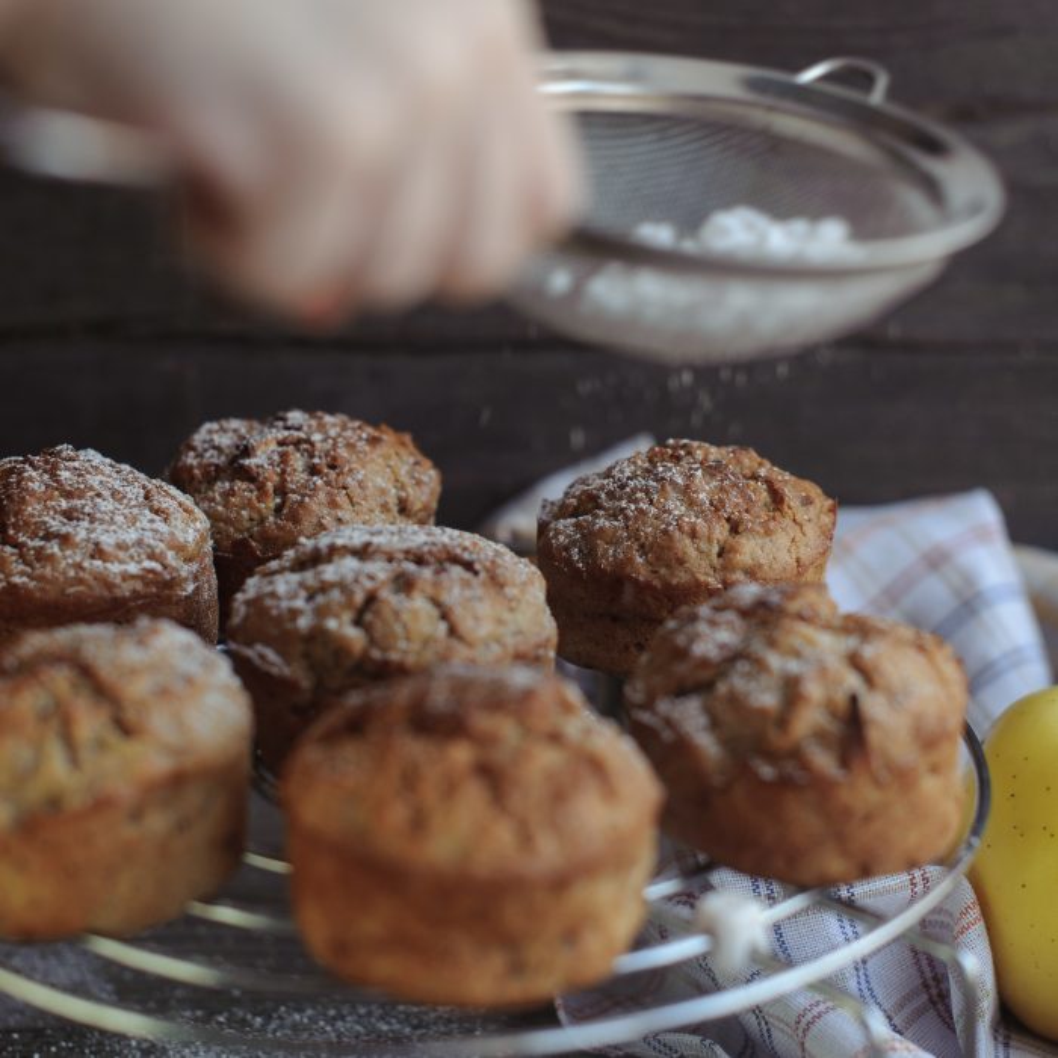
Width-wise, the baked muffin at (469, 838) comes in at 0.072 meters.
The baked muffin at (469, 838) has a depth from the camera of 0.397 meters.
